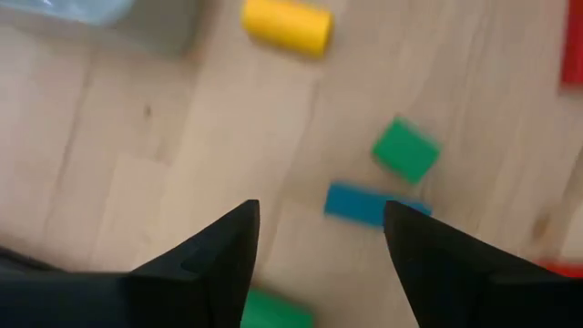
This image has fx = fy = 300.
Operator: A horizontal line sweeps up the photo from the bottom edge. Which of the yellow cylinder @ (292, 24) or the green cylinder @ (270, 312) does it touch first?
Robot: the green cylinder
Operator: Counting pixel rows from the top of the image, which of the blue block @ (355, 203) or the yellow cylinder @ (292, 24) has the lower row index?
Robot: the yellow cylinder
